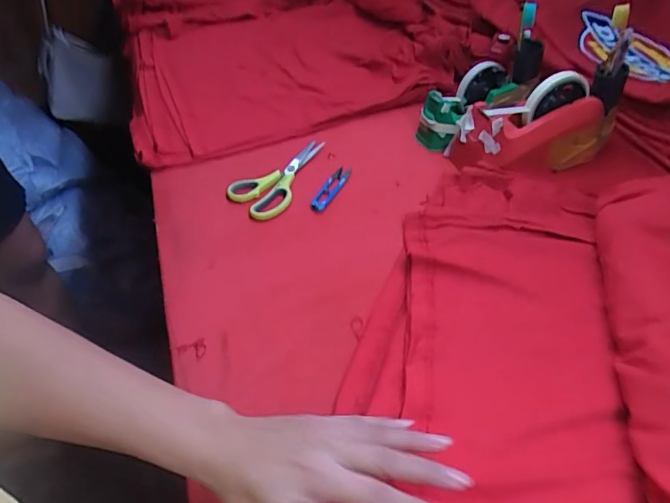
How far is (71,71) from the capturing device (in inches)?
49.49

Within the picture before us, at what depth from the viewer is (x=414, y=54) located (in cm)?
89.0

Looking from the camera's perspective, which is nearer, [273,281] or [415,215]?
[273,281]

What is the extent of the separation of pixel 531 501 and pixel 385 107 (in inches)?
24.15

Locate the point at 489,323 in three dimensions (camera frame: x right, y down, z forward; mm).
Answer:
(146, 68, 472)

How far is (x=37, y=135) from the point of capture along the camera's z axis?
1.244 meters

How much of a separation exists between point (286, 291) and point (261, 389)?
0.116 meters

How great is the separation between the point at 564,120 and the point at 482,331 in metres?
0.343

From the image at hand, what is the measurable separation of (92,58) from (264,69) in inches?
24.78

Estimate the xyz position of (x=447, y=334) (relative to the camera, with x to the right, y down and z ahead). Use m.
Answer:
(0.104, 0.077, 0.461)

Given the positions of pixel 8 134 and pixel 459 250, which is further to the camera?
pixel 8 134

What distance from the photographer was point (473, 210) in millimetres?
589

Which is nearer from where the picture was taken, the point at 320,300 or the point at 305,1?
the point at 320,300

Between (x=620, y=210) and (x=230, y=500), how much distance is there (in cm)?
46.5

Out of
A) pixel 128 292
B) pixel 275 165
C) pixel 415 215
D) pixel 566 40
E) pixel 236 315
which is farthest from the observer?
pixel 128 292

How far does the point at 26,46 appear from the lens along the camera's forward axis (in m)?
1.236

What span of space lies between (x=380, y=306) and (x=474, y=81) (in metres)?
0.385

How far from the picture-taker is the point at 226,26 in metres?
1.030

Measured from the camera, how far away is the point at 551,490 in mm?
368

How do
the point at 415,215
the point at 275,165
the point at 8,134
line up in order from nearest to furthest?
the point at 415,215
the point at 275,165
the point at 8,134

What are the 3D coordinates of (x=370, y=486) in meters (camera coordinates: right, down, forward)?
(0.021, 0.143, 0.301)

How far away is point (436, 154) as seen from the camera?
0.714 m

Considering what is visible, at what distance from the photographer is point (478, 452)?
0.386 m
